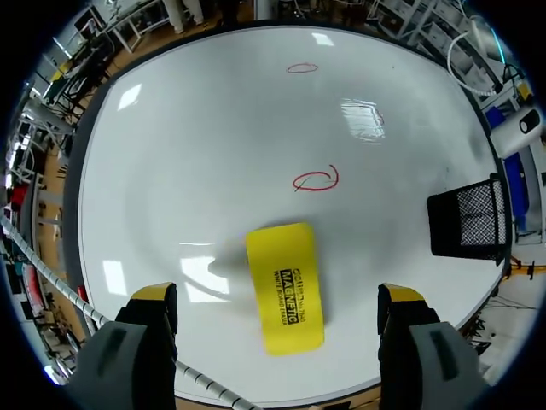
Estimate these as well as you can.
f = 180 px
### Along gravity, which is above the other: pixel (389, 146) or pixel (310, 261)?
Pixel (310, 261).

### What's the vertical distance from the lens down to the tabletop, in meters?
0.155m.

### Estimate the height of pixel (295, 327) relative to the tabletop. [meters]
0.028m.

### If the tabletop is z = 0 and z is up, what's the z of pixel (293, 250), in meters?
0.027m.

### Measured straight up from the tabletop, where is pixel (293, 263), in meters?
0.028m.

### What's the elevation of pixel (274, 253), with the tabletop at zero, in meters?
0.027m.

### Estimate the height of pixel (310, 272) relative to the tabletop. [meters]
0.028m.

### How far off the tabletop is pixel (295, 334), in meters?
0.028m.

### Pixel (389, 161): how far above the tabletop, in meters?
0.000m.

